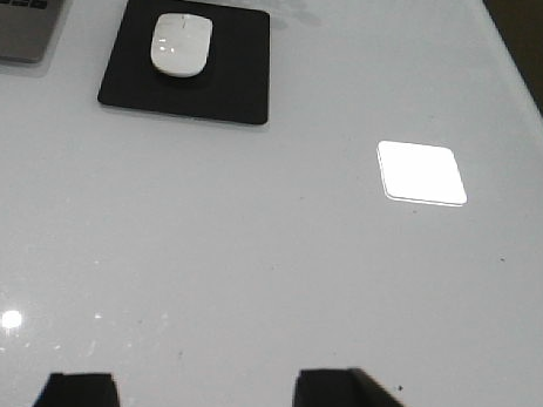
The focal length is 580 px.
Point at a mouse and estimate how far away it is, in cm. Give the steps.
Position in the image: (180, 43)
Edge pixels: (153, 40), (208, 50)
Apparent size = sqrt((208 - 153)**2 + (50 - 40)**2) = 56 px
Physical size ~ 5.6 cm
Depth = focal length * physical size / apparent size = 580 * 5.6 / 56 = 58.0 cm
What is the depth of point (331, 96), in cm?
58.6
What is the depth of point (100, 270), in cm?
42.7
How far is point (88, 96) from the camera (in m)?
0.55
